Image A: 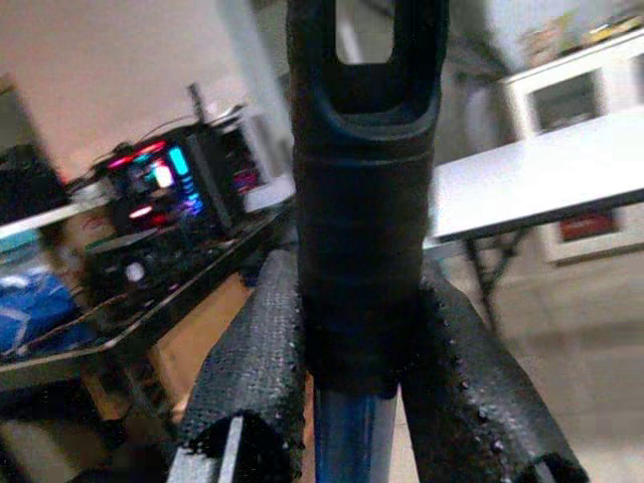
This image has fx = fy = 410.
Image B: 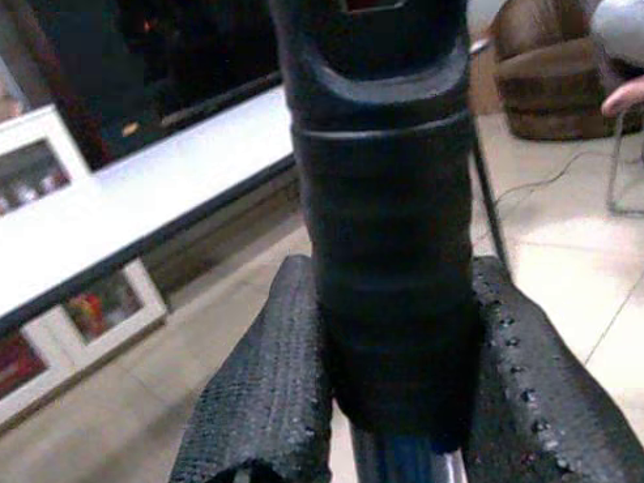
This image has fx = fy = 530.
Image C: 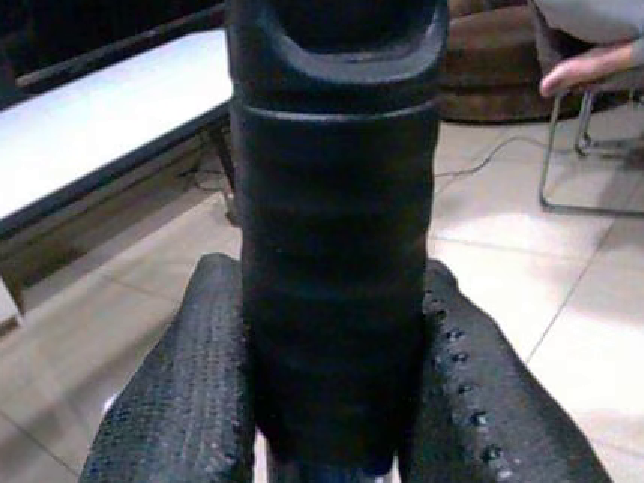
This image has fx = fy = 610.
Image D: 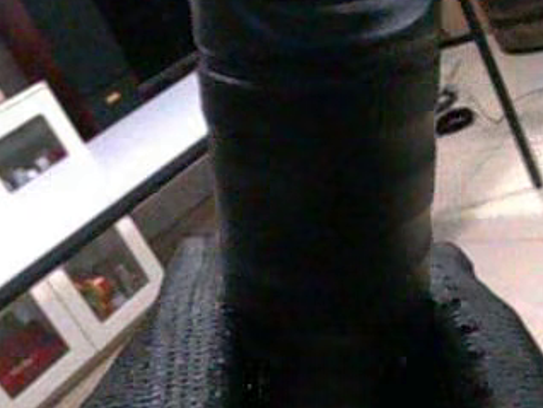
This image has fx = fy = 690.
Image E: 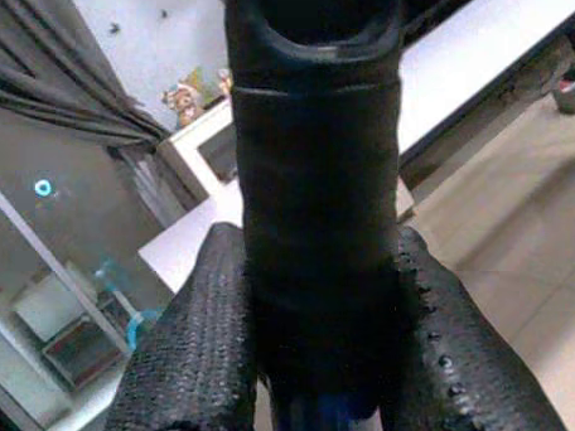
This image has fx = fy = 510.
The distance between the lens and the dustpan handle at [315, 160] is 0.06 meters.
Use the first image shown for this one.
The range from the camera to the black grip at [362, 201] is 0.06 meters.
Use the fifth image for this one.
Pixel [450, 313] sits 0.07 meters from the camera.
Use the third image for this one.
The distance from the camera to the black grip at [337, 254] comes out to 0.07 meters.
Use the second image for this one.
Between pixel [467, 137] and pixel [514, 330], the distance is 0.03 meters.
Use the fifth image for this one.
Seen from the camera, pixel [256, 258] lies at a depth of 0.07 meters.
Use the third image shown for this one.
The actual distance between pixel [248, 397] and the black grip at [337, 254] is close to 0.02 meters.
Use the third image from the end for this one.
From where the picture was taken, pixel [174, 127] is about 0.81 meters away.
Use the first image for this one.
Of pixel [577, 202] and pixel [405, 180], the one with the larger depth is pixel [577, 202].
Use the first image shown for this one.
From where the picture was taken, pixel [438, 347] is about 0.07 meters away.
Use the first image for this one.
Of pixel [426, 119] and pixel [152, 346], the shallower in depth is pixel [426, 119].
